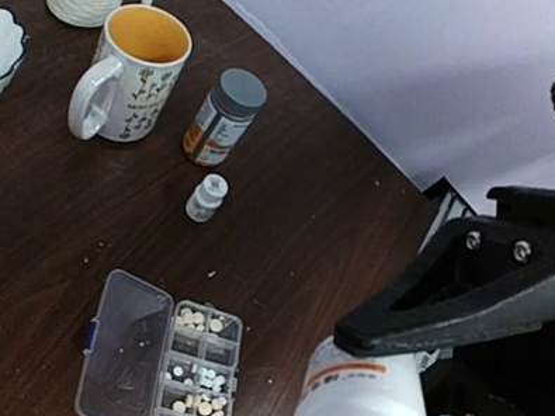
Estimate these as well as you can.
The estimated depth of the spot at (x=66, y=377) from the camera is 34.5 centimetres.
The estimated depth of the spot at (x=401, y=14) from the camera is 65.1 centimetres.
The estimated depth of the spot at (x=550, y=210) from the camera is 14.5 centimetres.
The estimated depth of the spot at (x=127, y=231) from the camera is 44.2 centimetres.
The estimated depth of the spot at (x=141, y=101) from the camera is 43.6 centimetres.
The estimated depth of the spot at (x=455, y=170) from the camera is 73.5 centimetres.
